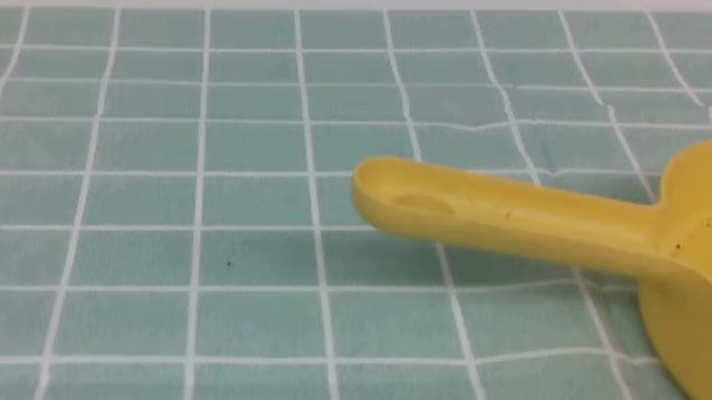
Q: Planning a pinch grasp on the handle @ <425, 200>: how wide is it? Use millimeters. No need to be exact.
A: Looks like 25 mm.
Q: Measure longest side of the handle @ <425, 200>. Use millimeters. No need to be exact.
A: It measures roughly 104 mm.
